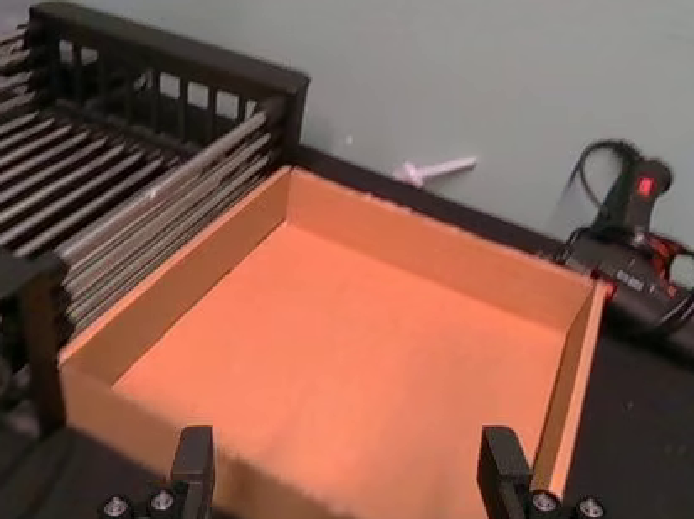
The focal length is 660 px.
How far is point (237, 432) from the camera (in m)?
0.296
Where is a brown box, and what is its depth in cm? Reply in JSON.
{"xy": [348, 335], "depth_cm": 35.7}
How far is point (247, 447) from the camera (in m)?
0.291
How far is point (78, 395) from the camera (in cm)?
27.3
